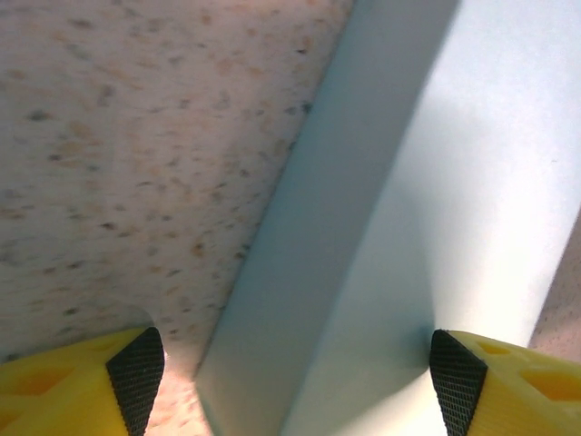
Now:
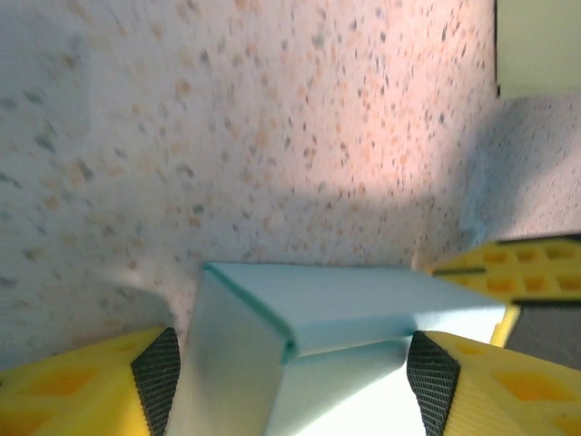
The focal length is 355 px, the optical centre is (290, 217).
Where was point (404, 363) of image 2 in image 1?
moved
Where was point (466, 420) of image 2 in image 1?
on the gripper
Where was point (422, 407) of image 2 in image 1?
moved
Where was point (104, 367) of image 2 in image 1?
on the gripper
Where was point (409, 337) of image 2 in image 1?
moved
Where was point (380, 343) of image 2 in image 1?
moved
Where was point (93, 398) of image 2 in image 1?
on the gripper
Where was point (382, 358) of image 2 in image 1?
moved
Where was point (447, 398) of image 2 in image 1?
on the gripper
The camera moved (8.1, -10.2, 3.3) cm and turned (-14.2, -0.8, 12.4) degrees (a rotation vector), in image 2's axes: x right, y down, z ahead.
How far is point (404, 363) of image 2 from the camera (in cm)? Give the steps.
In image 1: it moved, so can't triangulate
Depth by eye ≈ 9.7 cm
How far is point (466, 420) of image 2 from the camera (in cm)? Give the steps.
In image 1: it moves with the camera, so can't triangulate
Depth by eye ≈ 6.8 cm
